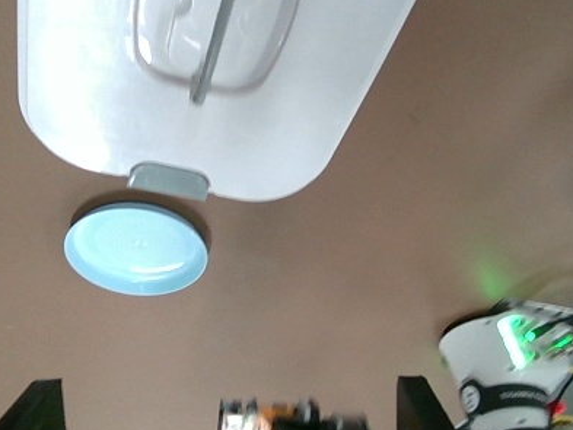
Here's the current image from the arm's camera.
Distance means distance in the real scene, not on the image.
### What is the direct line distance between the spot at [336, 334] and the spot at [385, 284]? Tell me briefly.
roughly 15.5 cm

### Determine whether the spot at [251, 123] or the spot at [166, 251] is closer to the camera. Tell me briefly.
Going with the spot at [251, 123].

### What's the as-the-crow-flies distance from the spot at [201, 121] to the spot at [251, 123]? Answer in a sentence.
I get 3.7 cm.

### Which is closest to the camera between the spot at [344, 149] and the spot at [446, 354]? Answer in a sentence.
The spot at [344, 149] is closest.

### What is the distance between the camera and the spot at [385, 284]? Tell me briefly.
Roughly 86.4 cm from the viewpoint.

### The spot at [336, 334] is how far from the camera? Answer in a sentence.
Its depth is about 96.7 cm.

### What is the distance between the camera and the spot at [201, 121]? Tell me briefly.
Somewhere near 41.6 cm.

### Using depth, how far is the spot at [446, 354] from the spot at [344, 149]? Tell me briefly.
~48.9 cm

